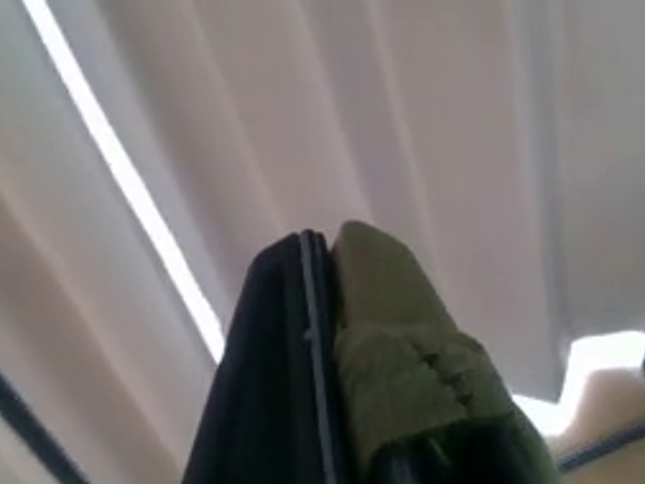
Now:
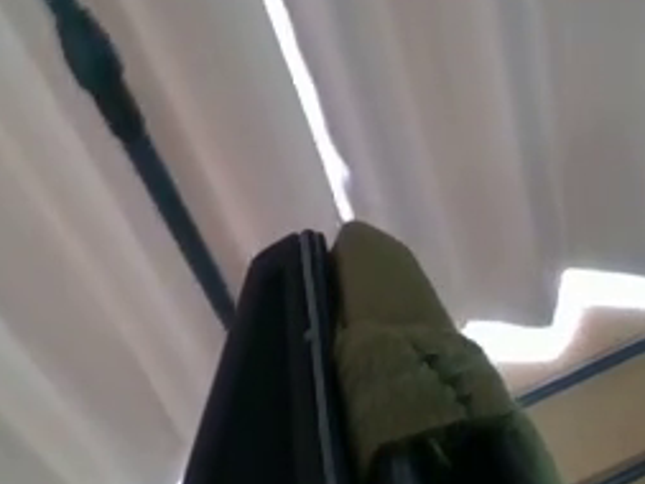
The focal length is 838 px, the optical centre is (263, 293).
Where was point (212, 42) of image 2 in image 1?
[73, 205]
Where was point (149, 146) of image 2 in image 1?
out of view
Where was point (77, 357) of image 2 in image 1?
out of view
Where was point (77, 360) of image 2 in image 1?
out of view
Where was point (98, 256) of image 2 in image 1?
out of view
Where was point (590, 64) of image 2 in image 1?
[471, 214]
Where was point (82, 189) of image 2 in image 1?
out of view
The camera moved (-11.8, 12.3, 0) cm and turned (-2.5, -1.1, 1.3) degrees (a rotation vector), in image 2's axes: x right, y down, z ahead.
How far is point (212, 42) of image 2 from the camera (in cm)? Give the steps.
Same point in image 1: (73, 205)
Lens distortion: small
Without the rotation = (73, 205) rotated by (2.5, 1.1, -1.3) degrees = (87, 172)
Parallax in y = 172 - 42 = 130 px
Pixels from centre = 172 - 293 = -121 px
Depth = (focal length × move down - pixels from centre × move ahead) / parallax = (838 × 12.3 - (-121) × 0) / 130 = (10307.4 - 0) / 130 = 10307.4 / 130 = 79.3 cm
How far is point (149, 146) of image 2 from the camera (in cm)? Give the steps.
Same point in image 1: out of view, so can't triangulate
Depth by eye ≈ 60.6 cm
